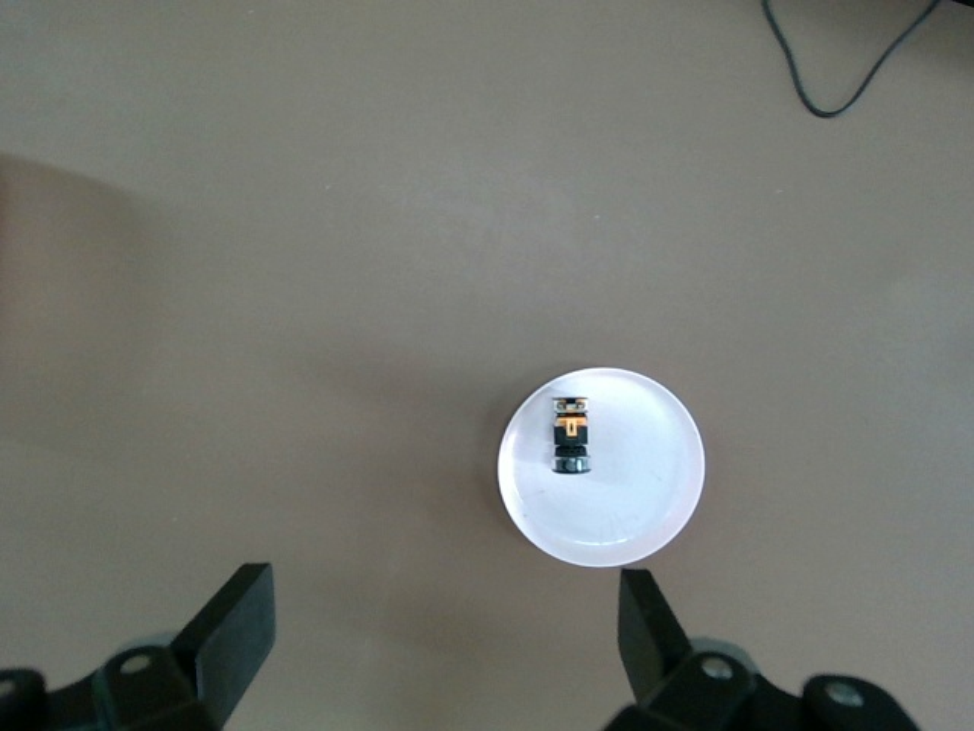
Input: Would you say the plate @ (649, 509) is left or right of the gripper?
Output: Easy: right.
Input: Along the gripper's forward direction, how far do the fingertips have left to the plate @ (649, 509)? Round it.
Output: The plate @ (649, 509) is 0.37 meters ahead.
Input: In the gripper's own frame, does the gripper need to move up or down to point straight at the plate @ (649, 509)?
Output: It's down in the gripper's frame.
